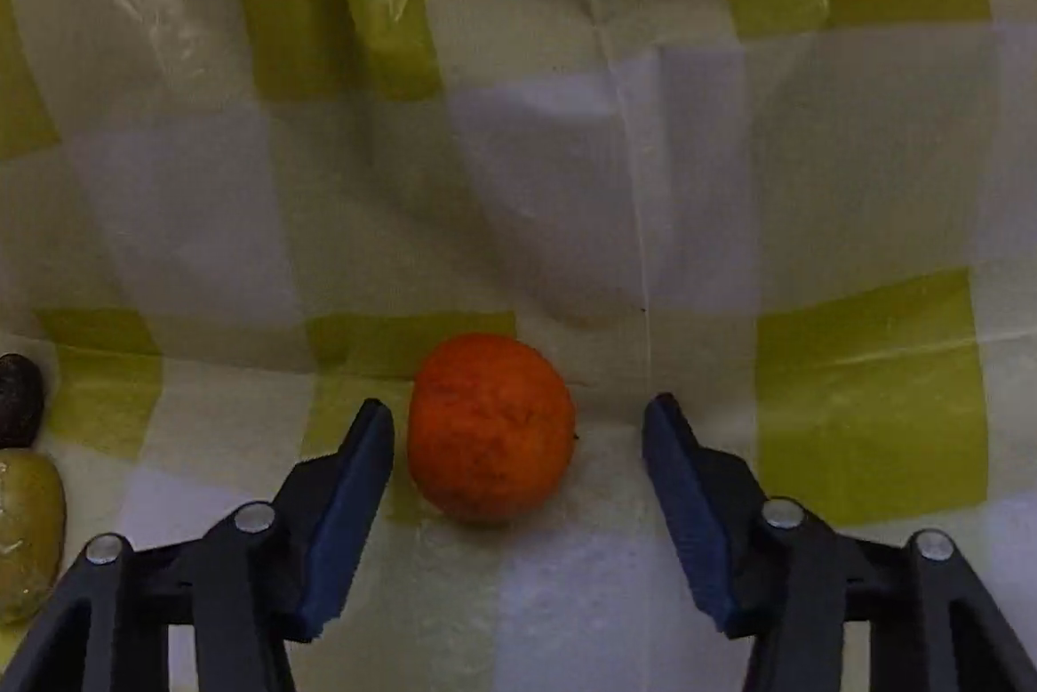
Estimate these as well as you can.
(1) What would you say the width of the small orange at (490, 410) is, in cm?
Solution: around 3.3 cm
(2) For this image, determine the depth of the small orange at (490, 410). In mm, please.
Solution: around 102 mm
